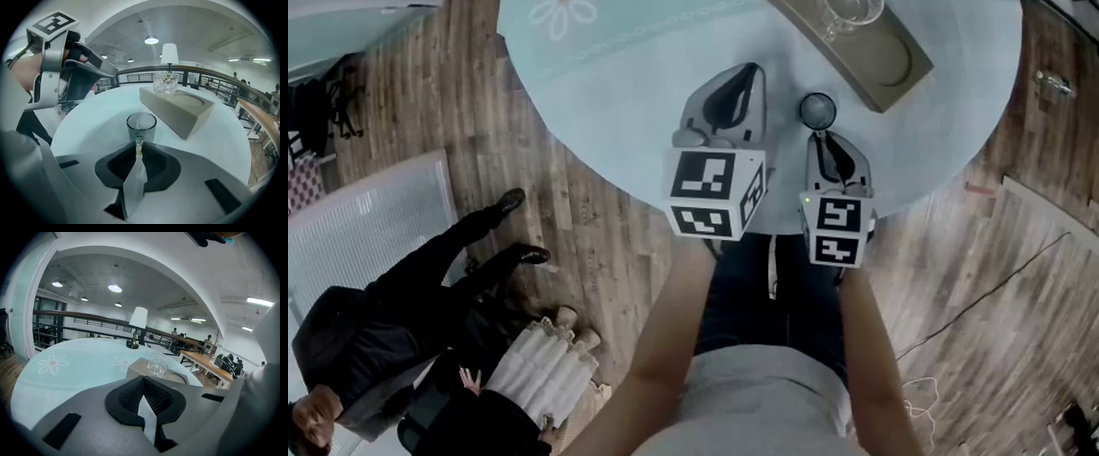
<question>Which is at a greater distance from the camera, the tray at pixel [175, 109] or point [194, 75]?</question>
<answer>point [194, 75]</answer>
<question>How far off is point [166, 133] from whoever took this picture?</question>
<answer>~0.141 m</answer>
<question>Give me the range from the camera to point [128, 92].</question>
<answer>~0.460 m</answer>
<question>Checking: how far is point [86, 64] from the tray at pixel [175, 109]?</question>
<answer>~0.175 m</answer>
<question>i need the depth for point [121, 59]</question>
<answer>~3.813 m</answer>
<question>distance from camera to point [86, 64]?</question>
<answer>~0.071 m</answer>
